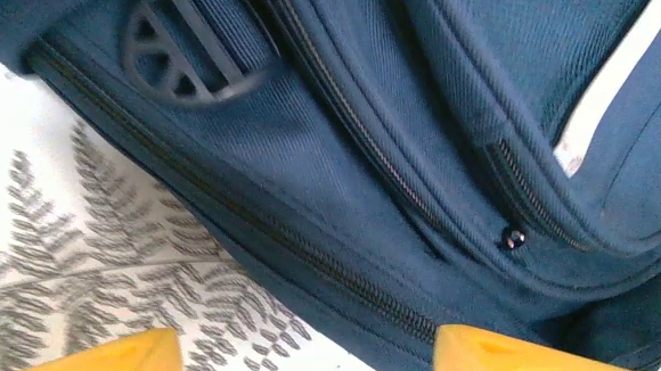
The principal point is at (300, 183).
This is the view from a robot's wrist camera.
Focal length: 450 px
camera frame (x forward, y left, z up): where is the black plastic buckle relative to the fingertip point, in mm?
(9, 30, 57)
